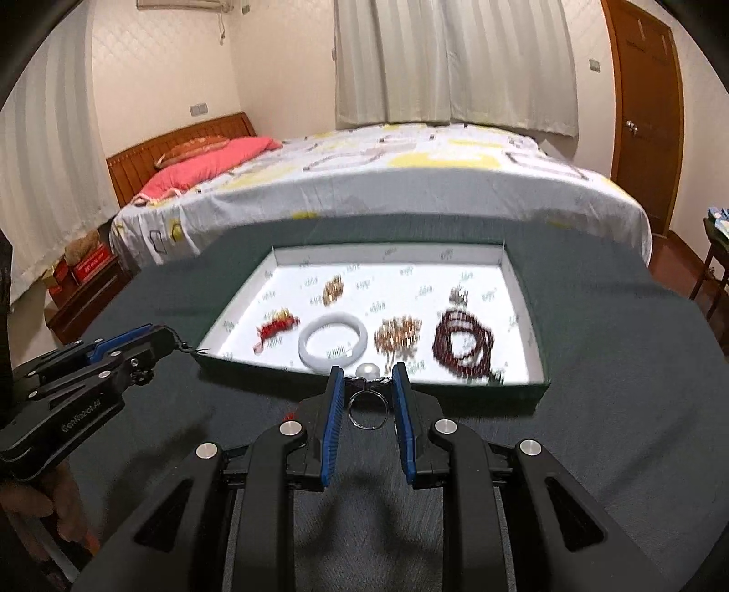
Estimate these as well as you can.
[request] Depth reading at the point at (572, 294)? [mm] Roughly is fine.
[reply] Around 279 mm.
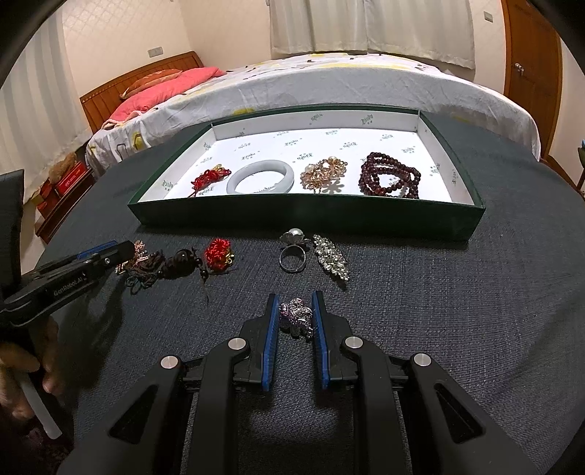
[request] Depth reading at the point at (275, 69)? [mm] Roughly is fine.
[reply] Around 677 mm.
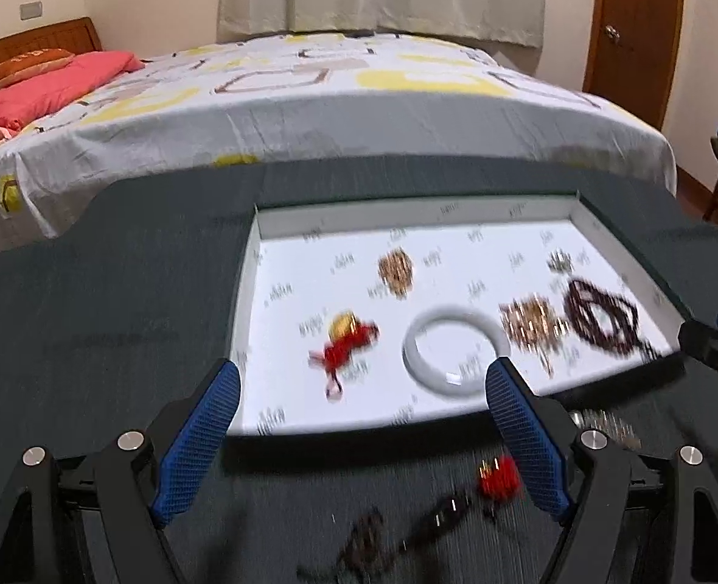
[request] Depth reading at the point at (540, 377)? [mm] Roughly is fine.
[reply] Around 216 mm.
